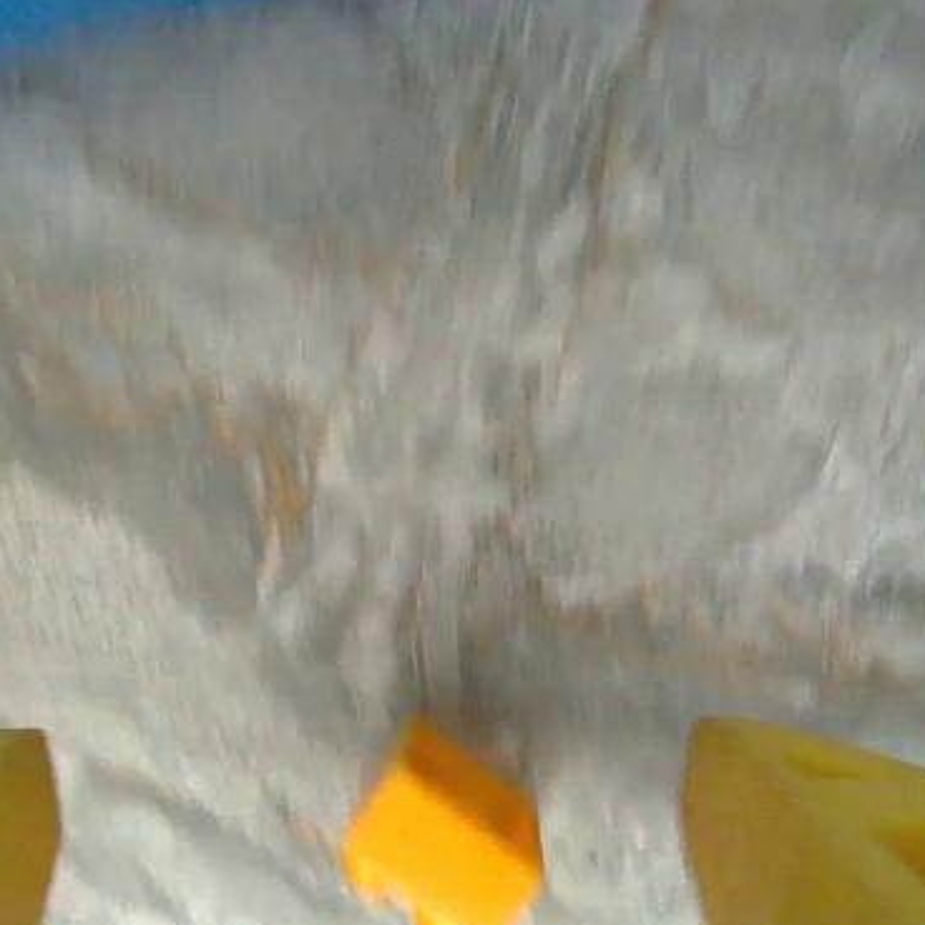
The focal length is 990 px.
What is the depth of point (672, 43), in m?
0.199
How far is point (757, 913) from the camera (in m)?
0.078
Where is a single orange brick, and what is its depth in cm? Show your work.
Pixel: (438, 865)
Edge pixels: (370, 796), (531, 904)
Span in the image = sqrt((531 - 370)^2 + (904 - 796)^2) = 194 px
Actual span: about 3.3 cm
Distance from the camera = focal length * actual span / span in the image = 990 * 3.3 / 194 = 16.8 cm
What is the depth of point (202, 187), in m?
0.211
